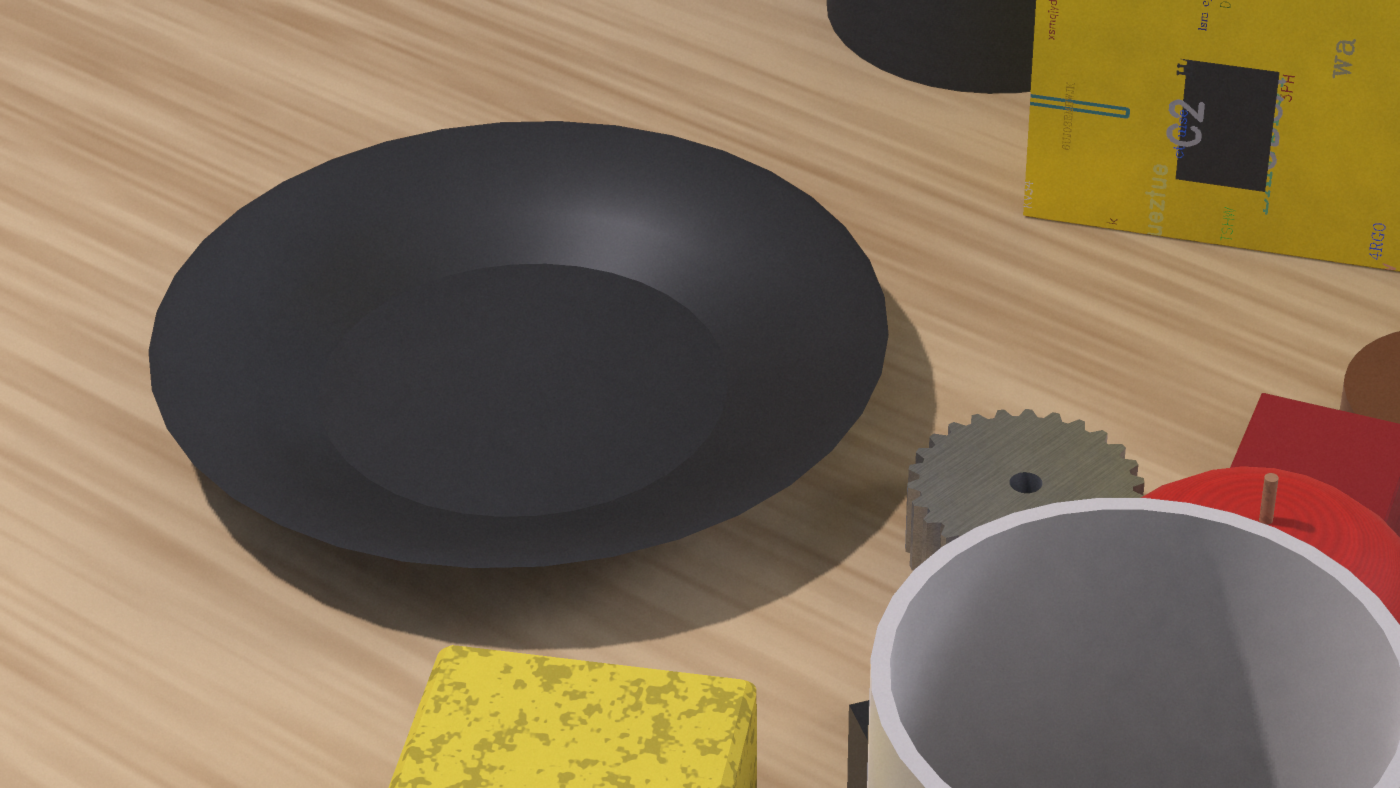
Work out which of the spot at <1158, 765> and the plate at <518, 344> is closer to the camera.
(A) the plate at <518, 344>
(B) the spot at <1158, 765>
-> (B) the spot at <1158, 765>
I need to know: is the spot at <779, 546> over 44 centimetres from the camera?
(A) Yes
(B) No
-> (A) Yes
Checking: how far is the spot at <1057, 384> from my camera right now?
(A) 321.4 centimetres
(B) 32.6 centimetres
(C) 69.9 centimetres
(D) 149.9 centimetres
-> (C) 69.9 centimetres
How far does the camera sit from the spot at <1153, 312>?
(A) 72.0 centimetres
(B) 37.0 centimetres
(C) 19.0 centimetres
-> (A) 72.0 centimetres
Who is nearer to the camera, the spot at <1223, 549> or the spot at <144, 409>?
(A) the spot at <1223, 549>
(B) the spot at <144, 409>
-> (A) the spot at <1223, 549>
